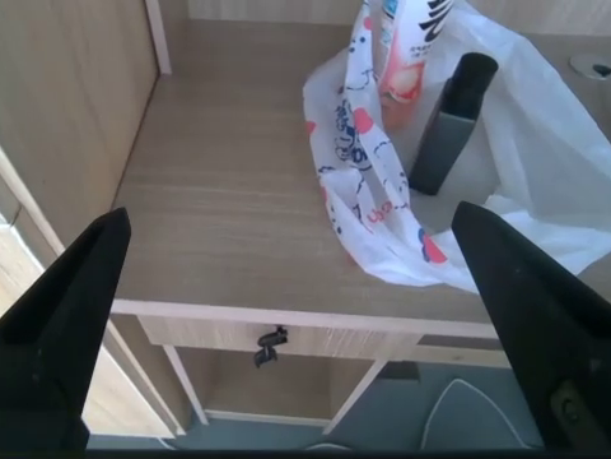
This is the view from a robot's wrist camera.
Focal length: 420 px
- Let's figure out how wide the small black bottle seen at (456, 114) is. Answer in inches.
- About 1.5 inches across.
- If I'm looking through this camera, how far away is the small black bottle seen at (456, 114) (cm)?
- I'd say 35.4 centimetres.
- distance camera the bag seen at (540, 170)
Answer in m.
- Roughly 0.406 metres.
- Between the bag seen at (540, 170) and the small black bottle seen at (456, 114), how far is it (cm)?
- Straight line: 12.3 centimetres.
